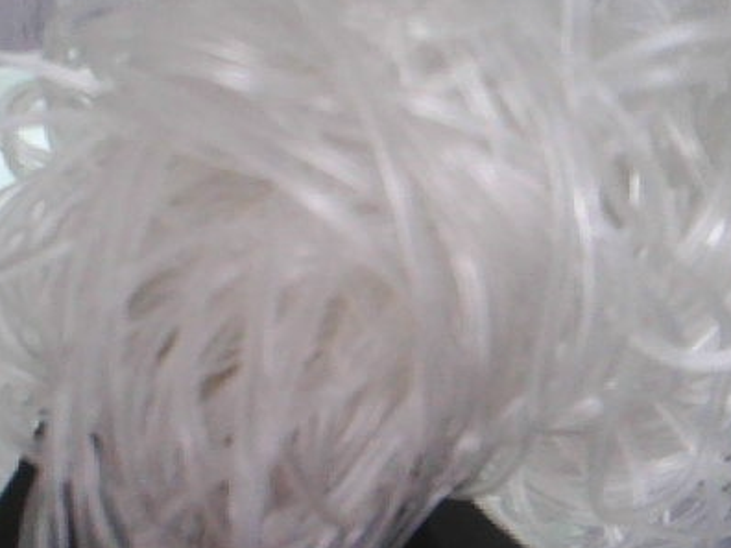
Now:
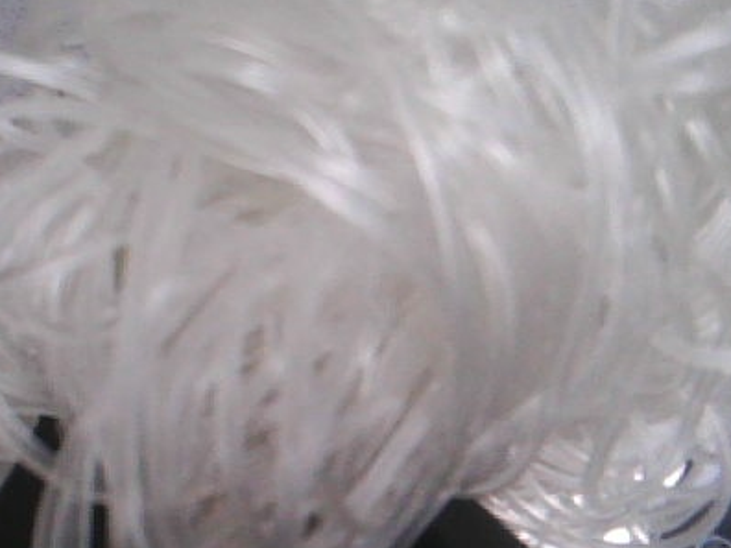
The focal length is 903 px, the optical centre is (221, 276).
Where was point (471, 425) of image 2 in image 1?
moved
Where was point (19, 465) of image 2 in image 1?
on the gripper
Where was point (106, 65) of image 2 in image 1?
moved
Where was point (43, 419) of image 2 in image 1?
on the gripper
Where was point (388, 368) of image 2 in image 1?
moved
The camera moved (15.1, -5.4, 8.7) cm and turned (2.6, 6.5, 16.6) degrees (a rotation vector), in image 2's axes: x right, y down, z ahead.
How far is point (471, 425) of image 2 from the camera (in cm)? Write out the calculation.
Same point in image 1: it moved, so can't triangulate
Estimated depth ≈ 10.4 cm
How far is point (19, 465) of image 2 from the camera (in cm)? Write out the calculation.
Same point in image 1: it moves with the camera, so can't triangulate
Estimated depth ≈ 9.9 cm
